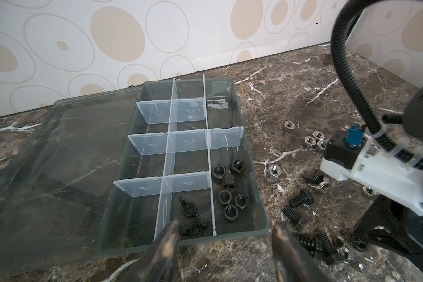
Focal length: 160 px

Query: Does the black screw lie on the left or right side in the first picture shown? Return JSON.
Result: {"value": "right"}
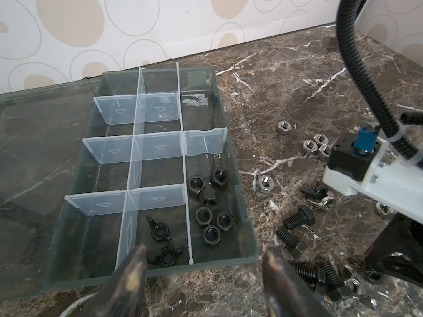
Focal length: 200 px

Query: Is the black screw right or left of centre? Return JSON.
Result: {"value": "right"}
